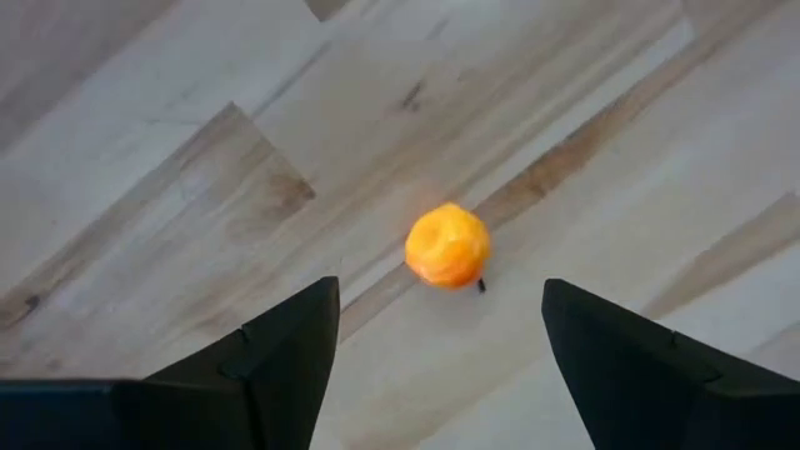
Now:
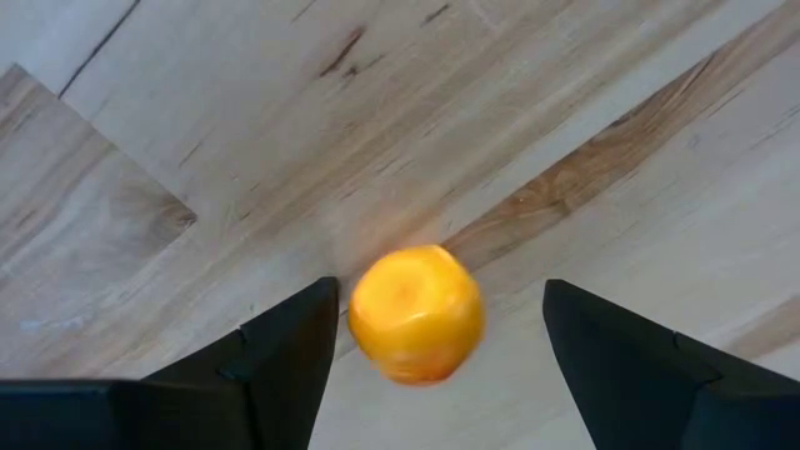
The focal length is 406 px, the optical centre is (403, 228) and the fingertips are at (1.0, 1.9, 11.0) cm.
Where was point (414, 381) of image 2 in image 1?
[443, 286]
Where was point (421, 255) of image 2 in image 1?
[446, 211]
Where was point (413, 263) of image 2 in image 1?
[440, 215]
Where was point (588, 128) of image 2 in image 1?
[551, 140]
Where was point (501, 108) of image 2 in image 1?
[500, 128]
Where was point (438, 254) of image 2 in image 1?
[456, 210]
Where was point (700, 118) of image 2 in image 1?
[617, 135]
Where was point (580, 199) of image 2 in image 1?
[550, 185]
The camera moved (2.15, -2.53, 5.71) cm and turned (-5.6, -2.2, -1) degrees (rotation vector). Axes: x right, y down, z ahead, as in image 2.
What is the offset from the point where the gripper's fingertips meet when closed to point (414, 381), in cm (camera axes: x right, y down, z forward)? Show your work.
Match in image 1: (443, 286)
Lens distortion: small
With the camera's turn undone = (443, 286) rotated by (5.6, 2.2, 1) degrees = (458, 247)
Disparity in y = 247 - 381 = -134 px
Pixels from centre = 247 - 228 = 19 px
Depth = (focal length · move down - pixels from centre · move ahead) / disparity = (406 · (-2.53) - 19 · 5.71) / (-134) = (-1027.18 - 108.49) / (-134) = -1135.67 / (-134) = 8.5 cm
Right of the camera = (x - centre x) · depth / focal length = (414 - 403) · 8.5 / 406 = 0.2 cm
Down from the camera = (y - centre y) · depth / focal length = (381 - 228) · 8.5 / 406 = 3.2 cm
From the fingertips = (right, down, depth) - fingertips = (0.2, 3.2, 8.5) - (1.0, 1.9, 11.0) = (-0.8, 1.3, -2.5) cm
Is that point where the fingertips would close? maybe
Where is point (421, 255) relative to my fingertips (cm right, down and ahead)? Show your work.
Match in image 1: (446, 211)
Lens distortion: small
With the camera's turn undone = (446, 211) rotated by (5.6, 2.2, 1) degrees = (463, 172)
Disparity in y = 172 - 255 = -83 px
Pixels from centre = 172 - 228 = -56 px
Depth = (focal length · move down - pixels from centre · move ahead) / disparity = (406 · (-2.53) - (-56) · 5.71) / (-83) = (-1027.18 - (-319.76)) / (-83) = -707.42 / (-83) = 8.5 cm
Right of the camera = (x - centre x) · depth / focal length = (421 - 403) · 8.5 / 406 = 0.4 cm
Down from the camera = (y - centre y) · depth / focal length = (255 - 228) · 8.5 / 406 = 0.6 cm
From the fingertips = (right, down, depth) - fingertips = (0.4, 0.6, 8.5) - (1.0, 1.9, 11.0) = (-0.6, -1.3, -2.5) cm
Is that point where the fingertips would close? no
